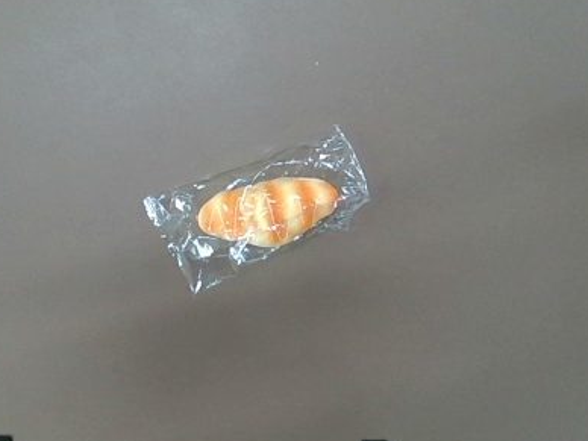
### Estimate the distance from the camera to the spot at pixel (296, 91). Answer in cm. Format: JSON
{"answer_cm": 56.0}

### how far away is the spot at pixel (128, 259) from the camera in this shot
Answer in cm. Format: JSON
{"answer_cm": 56.0}

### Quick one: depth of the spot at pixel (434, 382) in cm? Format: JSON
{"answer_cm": 63.0}

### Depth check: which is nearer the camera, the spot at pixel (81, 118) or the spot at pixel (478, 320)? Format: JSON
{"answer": "spot at pixel (81, 118)"}

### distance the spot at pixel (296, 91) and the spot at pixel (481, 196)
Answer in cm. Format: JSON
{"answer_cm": 21.1}

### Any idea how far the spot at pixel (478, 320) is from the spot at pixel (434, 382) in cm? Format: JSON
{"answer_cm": 7.9}

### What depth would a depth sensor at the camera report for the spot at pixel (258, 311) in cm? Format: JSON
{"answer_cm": 58.9}

